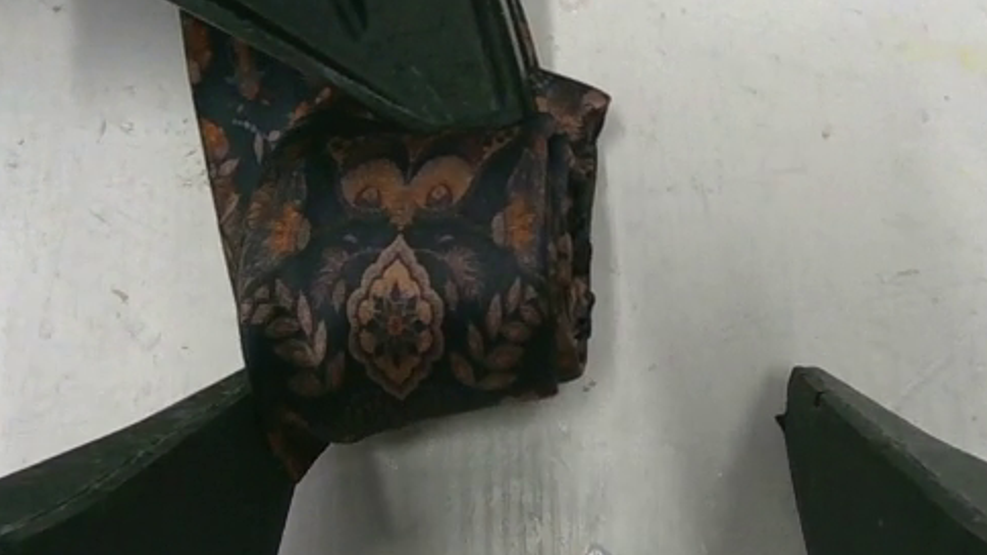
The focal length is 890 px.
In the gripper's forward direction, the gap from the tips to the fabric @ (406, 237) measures 0.7 cm.
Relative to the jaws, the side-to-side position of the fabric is 2.0 cm to the left.
